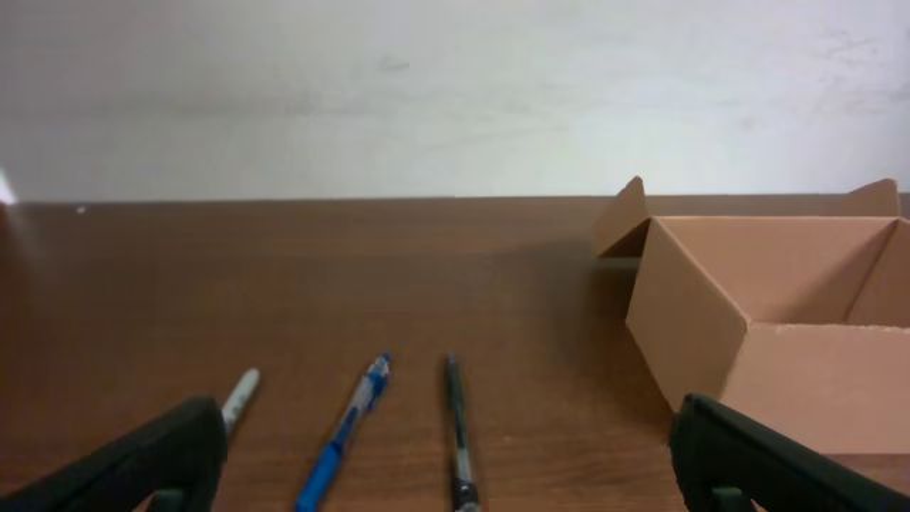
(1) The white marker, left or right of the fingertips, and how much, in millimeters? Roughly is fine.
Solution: left 145
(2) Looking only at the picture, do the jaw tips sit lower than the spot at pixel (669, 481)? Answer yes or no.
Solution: no
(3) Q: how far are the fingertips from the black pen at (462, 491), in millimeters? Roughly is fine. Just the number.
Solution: 185
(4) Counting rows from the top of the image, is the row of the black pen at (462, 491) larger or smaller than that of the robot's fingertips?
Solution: larger
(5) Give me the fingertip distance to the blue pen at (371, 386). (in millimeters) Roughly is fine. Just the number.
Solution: 239
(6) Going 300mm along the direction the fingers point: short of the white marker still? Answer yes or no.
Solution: no
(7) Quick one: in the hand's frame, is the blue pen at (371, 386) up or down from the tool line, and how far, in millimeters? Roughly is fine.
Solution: down 149
